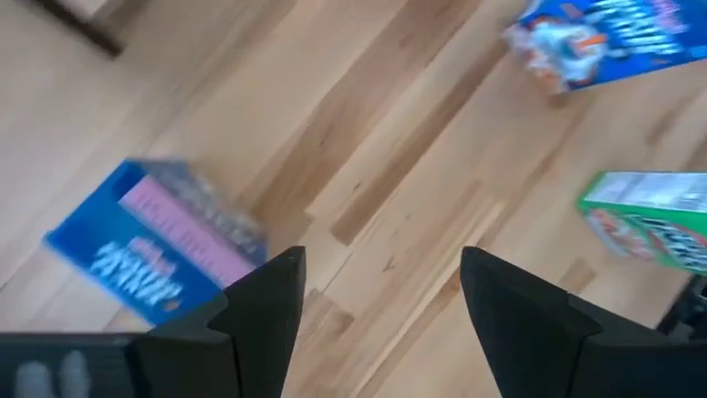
If you cut the picture in two and binned the half without the part of the blue cereal box located at (588, 43), which half, right or left, did you bin? Return JSON.
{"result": "left"}

Starting from the middle of the photo, should the arm slide right or left to touch the green box located at (642, 208)? Return JSON.
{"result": "right"}

Would tapping the blue cereal box located at (588, 43) from the right move it closer to the middle of the image? Return JSON.
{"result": "yes"}

